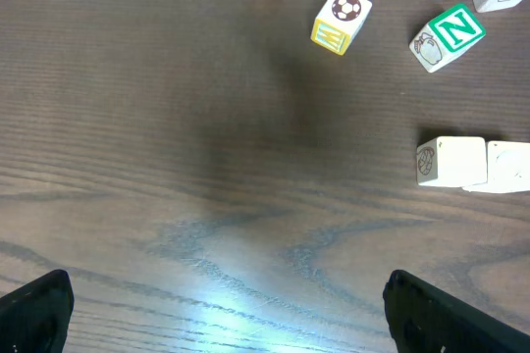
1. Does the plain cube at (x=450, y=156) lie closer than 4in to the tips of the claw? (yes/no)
no
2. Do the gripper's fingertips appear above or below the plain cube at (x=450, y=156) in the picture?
below
